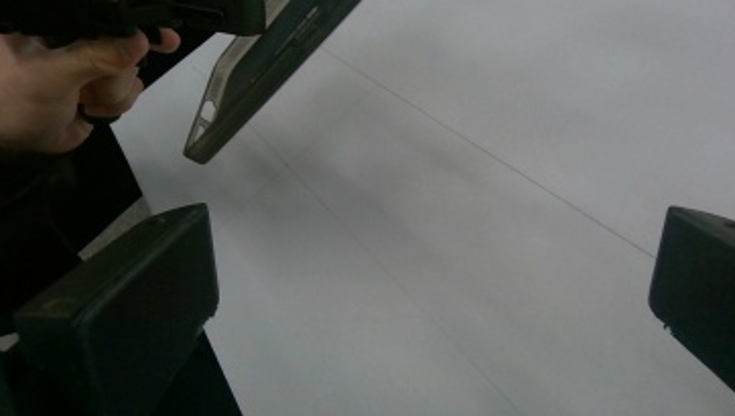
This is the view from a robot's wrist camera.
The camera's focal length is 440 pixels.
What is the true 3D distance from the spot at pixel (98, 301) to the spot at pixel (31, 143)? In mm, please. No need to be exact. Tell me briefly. They're about 268 mm apart.
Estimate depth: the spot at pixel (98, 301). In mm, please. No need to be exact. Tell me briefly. It's 59 mm away.
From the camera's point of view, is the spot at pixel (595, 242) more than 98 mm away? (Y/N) Y.
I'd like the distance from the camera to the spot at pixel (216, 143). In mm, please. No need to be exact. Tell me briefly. Maybe 209 mm.
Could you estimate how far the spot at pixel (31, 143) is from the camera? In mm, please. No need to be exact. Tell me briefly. Looks like 267 mm.
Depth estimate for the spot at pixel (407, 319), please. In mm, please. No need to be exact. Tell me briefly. Maybe 229 mm.
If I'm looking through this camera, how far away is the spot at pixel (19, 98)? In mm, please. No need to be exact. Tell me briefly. Close to 241 mm.
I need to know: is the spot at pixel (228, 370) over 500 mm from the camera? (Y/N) N.
